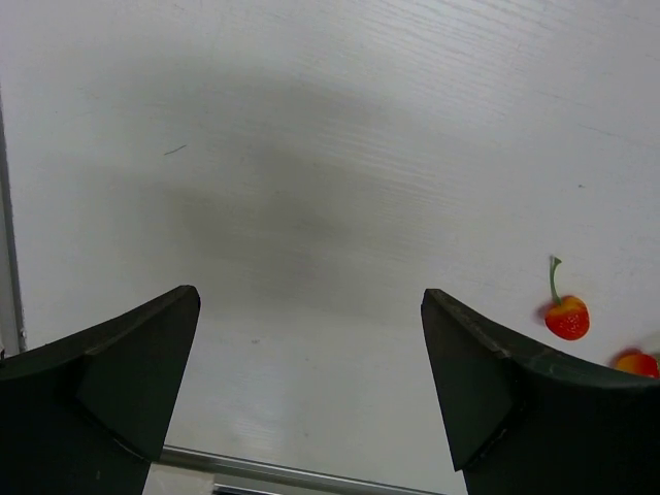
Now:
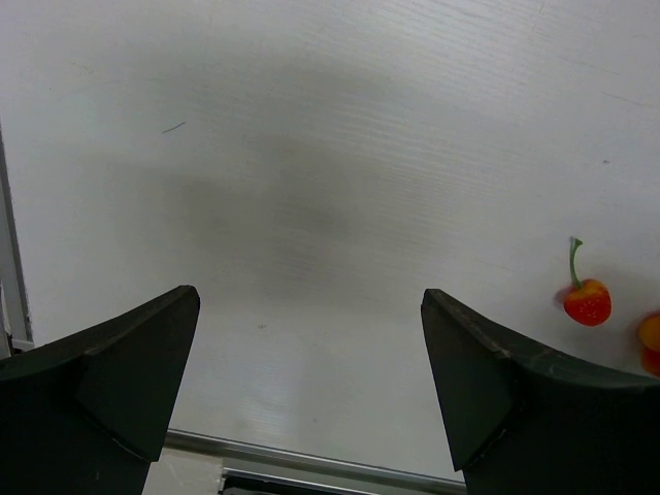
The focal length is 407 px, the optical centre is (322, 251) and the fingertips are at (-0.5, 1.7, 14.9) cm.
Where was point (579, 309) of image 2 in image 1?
[560, 324]
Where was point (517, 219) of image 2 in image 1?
[500, 238]
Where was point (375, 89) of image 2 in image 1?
[368, 116]
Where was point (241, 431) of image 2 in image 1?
[232, 446]
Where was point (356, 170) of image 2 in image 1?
[349, 190]
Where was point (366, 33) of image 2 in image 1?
[359, 66]
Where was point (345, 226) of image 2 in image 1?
[341, 239]
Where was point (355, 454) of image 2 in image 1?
[344, 468]
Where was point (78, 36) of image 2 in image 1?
[86, 63]
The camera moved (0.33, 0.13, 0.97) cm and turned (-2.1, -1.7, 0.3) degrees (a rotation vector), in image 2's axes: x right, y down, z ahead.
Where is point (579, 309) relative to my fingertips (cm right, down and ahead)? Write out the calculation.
In image 1: (560, 324)
Lens distortion: small
Without the rotation = (560, 324) rotated by (2.1, 1.7, -0.3) degrees = (575, 309)
Shift in x = 575 − 579 = -4 px, too small to triangulate
Depth ≈ 23.8 cm
Right of the camera ≈ 15.3 cm
Down from the camera ≈ 3.4 cm
From the fingertips = (right, down, depth) − fingertips = (15.3, 3.4, 23.8) − (-0.5, 1.7, 14.9) = (15.8, 1.7, 8.9) cm
Would the fingertips close on that exact spot? no
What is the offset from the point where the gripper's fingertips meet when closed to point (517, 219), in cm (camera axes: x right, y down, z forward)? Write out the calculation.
In image 1: (500, 238)
Lens distortion: small
Without the rotation = (500, 238) rotated by (2.1, 1.7, -0.3) degrees = (515, 222)
Shift in y = 222 − 219 = 3 px, too small to triangulate
Depth ≈ 22.5 cm
Right of the camera = (x − centre x) × depth / focal length = (517 − 322) × 22.5 / 407 = 10.8 cm
Down from the camera = (y − centre y) × depth / focal length = (219 − 251) × 22.5 / 407 = -1.8 cm
From the fingertips = (right, down, depth) − fingertips = (10.8, -1.8, 22.5) − (-0.5, 1.7, 14.9) = (11.3, -3.5, 7.6) cm
Would the fingertips close on that exact spot? no
